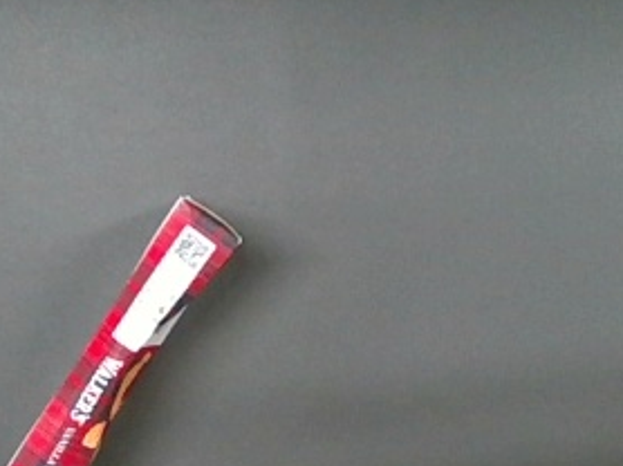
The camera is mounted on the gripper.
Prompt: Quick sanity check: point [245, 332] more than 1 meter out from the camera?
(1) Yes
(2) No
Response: (2)

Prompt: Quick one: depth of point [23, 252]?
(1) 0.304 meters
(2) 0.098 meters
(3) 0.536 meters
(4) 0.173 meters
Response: (3)

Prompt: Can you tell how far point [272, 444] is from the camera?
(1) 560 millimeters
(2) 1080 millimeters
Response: (1)

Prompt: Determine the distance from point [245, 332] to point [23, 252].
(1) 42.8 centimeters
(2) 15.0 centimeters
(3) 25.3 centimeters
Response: (2)

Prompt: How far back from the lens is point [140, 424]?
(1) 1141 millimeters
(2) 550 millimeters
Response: (2)

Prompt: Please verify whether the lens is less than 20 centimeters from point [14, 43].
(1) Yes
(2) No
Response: (2)

